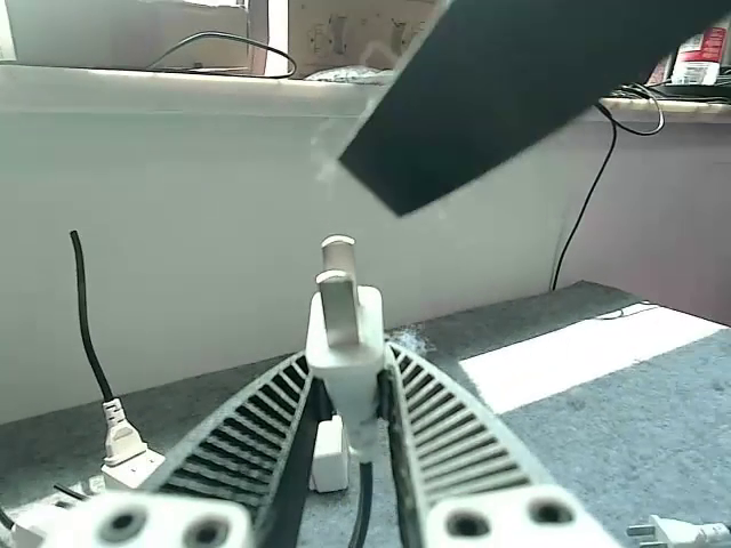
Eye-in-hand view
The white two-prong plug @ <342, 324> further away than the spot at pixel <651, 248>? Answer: No
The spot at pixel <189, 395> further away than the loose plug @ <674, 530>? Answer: Yes
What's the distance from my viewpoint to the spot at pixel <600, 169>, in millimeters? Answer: 698 millimeters
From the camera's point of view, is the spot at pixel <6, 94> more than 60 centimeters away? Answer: No
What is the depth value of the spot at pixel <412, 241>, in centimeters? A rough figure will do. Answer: 58 centimeters
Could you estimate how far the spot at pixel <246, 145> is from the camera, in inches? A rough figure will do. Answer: 18 inches
